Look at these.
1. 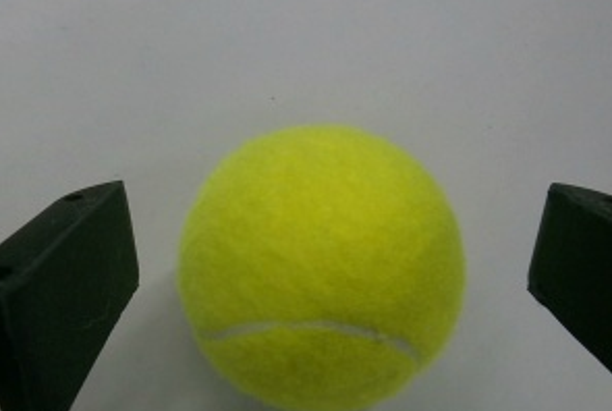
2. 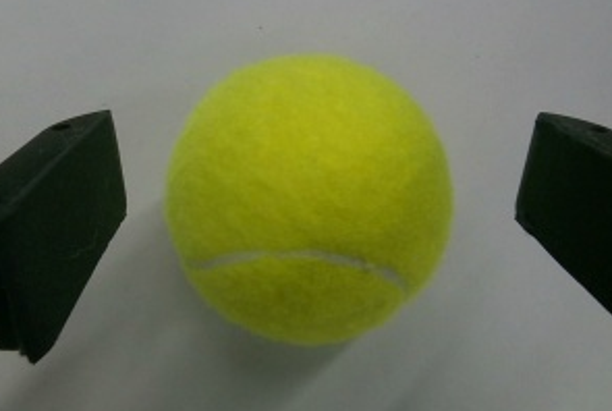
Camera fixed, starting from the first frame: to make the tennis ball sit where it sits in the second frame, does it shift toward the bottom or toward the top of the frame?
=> toward the top
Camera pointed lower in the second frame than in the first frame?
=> yes
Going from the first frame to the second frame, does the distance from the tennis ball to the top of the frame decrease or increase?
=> decrease
